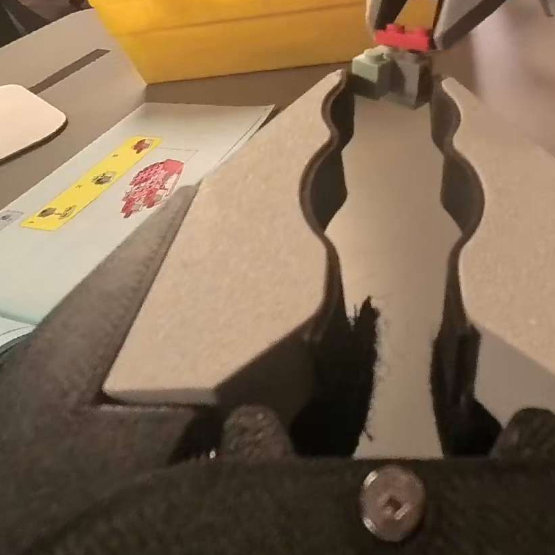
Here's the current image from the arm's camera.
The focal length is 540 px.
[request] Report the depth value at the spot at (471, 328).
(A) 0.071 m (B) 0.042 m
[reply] (A)
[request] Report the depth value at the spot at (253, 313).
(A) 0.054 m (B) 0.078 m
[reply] (B)
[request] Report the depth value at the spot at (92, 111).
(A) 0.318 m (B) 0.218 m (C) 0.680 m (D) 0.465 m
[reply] (D)
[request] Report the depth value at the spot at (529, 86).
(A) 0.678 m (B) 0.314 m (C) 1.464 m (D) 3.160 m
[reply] (B)
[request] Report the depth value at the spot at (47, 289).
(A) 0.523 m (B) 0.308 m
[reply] (B)
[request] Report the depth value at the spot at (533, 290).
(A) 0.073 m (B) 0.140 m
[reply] (A)
